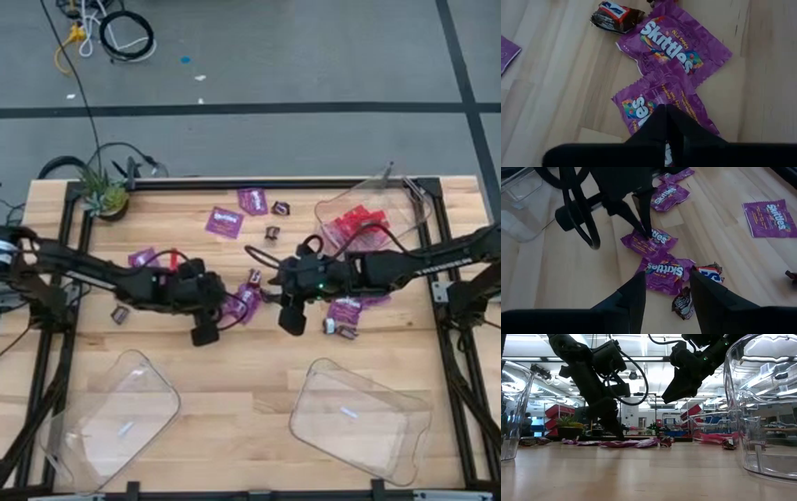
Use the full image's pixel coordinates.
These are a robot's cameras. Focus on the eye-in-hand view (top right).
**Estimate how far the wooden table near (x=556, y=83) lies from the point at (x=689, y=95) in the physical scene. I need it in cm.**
approximately 13.4 centimeters

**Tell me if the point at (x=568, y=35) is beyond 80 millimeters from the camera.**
yes

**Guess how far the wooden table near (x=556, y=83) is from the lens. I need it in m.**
approximately 0.155 meters

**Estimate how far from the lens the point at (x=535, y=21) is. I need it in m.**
approximately 0.179 meters

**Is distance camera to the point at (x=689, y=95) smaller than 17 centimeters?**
yes

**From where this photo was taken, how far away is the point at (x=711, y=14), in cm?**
approximately 14.5 centimeters

